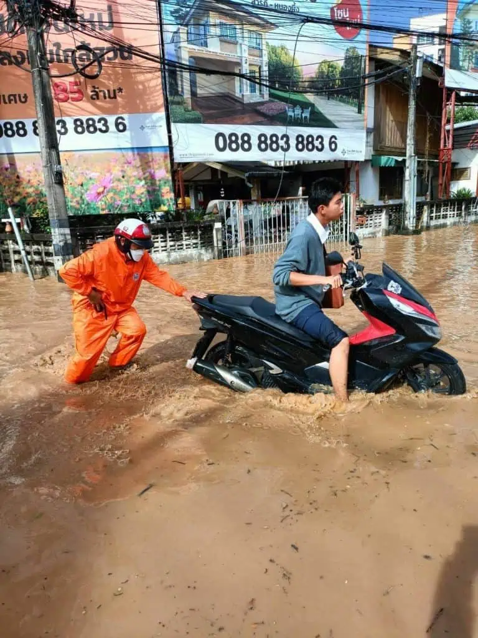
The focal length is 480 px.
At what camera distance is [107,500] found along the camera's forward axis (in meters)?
2.44

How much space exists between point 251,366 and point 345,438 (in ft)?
3.21

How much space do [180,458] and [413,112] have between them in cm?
1583

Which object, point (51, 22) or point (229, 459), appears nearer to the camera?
point (229, 459)

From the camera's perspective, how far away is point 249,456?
9.19 feet

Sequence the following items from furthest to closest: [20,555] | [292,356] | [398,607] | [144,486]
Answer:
[292,356] → [144,486] → [20,555] → [398,607]

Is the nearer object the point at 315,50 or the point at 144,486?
the point at 144,486

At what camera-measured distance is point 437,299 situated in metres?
6.53

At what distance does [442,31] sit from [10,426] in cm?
2268

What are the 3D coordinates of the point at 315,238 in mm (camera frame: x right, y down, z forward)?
(492, -516, 3059)

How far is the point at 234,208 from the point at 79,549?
10.4 meters

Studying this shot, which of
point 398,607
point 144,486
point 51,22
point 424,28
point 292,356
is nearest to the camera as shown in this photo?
point 398,607

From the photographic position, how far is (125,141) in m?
12.3

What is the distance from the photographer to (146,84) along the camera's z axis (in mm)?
12195

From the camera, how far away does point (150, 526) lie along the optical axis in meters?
2.22

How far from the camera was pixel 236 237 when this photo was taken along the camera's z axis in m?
12.0

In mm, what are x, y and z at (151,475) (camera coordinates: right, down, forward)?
(-484, 866, 2643)

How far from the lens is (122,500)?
7.97 ft

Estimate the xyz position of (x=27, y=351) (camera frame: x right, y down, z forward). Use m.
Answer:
(-2.21, 0.33, 4.98)

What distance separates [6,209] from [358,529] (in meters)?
12.3

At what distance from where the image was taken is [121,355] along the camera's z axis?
13.5ft

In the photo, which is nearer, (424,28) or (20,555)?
(20,555)

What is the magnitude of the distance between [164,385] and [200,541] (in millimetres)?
1919
